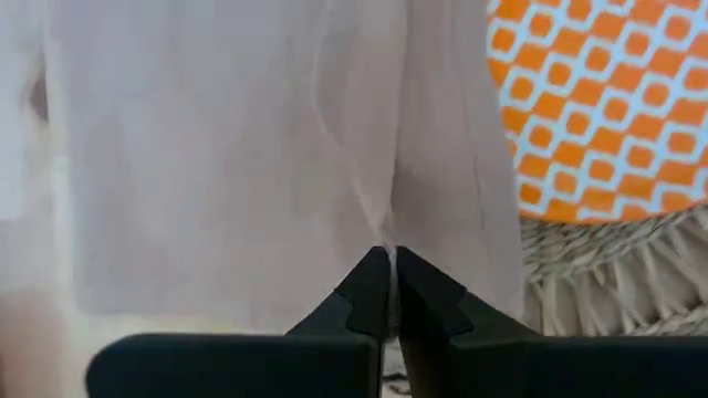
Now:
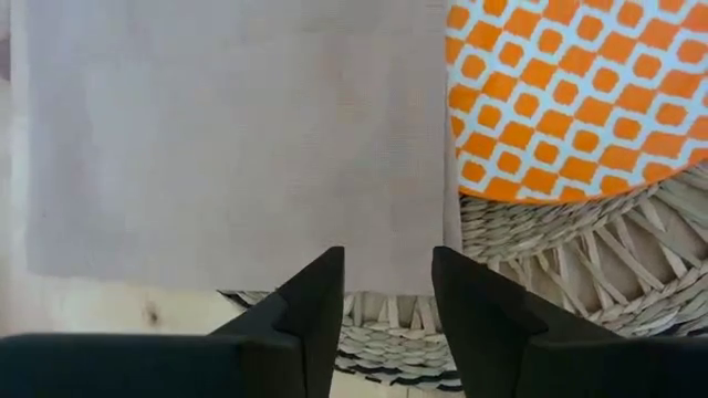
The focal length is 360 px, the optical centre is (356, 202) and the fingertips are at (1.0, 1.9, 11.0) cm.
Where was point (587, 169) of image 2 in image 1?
[646, 185]
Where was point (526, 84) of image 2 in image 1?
[575, 103]
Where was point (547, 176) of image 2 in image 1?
[605, 194]
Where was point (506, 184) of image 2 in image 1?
[564, 205]
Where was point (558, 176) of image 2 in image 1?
[616, 194]
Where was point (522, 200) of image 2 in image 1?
[583, 221]
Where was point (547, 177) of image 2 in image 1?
[605, 196]
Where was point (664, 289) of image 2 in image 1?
out of view
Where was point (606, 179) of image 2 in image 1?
[667, 195]
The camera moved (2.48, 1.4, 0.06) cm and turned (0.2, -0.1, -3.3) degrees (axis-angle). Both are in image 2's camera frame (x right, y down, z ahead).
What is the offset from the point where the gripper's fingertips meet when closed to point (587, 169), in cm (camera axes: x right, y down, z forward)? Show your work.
In image 1: (646, 185)
Lens distortion: small
Without the rotation = (646, 185) rotated by (-0.2, 0.1, 3.3) degrees = (647, 203)
Parallax in x = 647 - 587 = 60 px
Pixels from centre = 647 - 356 = 291 px
Depth = (focal length * move right - pixels from centre * move ahead) / parallax = (360 * 2.48 - 291 * 0.06) / 60 = (892.8 - 17.46) / 60 = 875.34 / 60 = 14.6 cm
Right of the camera = (x - centre x) * depth / focal length = (587 - 356) * 14.6 / 360 = 9.4 cm
Down from the camera = (y - centre y) * depth / focal length = (169 - 202) * 14.6 / 360 = -1.3 cm
From the fingertips = (right, down, depth) - fingertips = (9.4, -1.3, 14.6) - (1.0, 1.9, 11.0) = (8.4, -3.2, 3.6) cm
Would closing now pinch that exact spot? no
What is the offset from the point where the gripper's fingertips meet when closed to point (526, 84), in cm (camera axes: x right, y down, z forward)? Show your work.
In image 1: (575, 103)
Lens distortion: small
Without the rotation = (575, 103) rotated by (-0.2, 0.1, 3.3) degrees = (581, 117)
Parallax in x = 581 - 526 = 55 px
Pixels from centre = 581 - 356 = 225 px
Depth = (focal length * move right - pixels from centre * move ahead) / parallax = (360 * 2.48 - 225 * 0.06) / 55 = (892.8 - 13.5) / 55 = 879.3 / 55 = 16.0 cm
Right of the camera = (x - centre x) * depth / focal length = (526 - 356) * 16.0 / 360 = 7.6 cm
Down from the camera = (y - centre y) * depth / focal length = (84 - 202) * 16.0 / 360 = -5.2 cm
From the fingertips = (right, down, depth) - fingertips = (7.6, -5.2, 16.0) - (1.0, 1.9, 11.0) = (6.6, -7.1, 5.0) cm
Would closing now pinch that exact spot? no
